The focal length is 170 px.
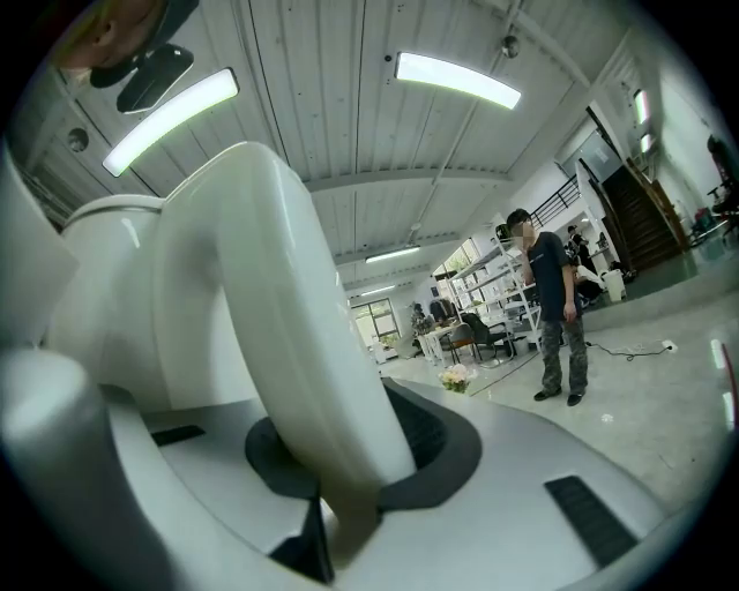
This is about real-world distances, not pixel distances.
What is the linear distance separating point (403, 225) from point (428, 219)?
0.810 m

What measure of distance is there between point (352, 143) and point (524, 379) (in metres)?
4.894

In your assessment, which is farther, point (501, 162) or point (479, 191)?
point (479, 191)

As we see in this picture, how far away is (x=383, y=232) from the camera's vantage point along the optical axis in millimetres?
4944

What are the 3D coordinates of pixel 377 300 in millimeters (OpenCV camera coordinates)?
(339, 478, 8283)

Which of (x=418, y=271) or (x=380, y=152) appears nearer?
(x=380, y=152)

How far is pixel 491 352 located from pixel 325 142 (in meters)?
6.379

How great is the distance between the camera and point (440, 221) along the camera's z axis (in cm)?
505.0

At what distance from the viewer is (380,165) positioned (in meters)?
2.755

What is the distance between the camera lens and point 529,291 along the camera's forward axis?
3798 millimetres

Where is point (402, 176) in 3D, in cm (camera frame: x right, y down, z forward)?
(59.6, -210.3, 285.6)

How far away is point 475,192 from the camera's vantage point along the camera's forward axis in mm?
3960

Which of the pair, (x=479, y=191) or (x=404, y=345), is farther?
(x=404, y=345)

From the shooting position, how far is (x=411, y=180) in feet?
9.505

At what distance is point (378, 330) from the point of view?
7.773 meters

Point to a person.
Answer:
[560, 309]

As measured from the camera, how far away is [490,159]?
2.915m

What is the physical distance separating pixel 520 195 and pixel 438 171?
2.606m
